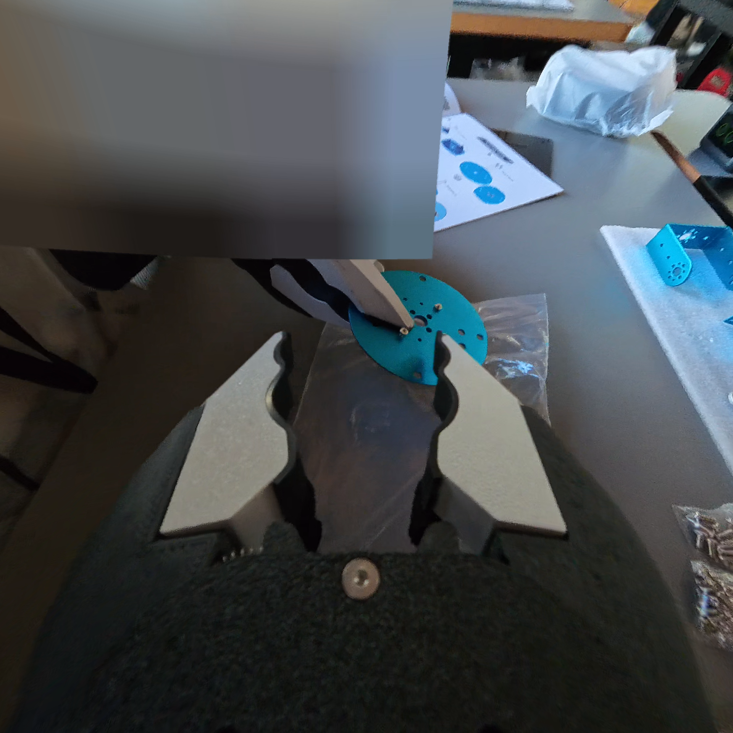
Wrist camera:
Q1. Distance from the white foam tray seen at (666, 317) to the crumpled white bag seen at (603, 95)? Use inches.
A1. 13.9 in

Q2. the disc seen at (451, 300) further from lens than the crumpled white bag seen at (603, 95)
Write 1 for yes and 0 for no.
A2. 0

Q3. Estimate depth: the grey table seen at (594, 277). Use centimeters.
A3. 29.2 cm

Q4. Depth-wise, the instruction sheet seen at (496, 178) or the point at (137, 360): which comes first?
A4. the point at (137, 360)

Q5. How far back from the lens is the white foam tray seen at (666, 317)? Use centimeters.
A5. 26.4 cm

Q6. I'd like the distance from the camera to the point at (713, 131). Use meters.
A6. 0.406 m

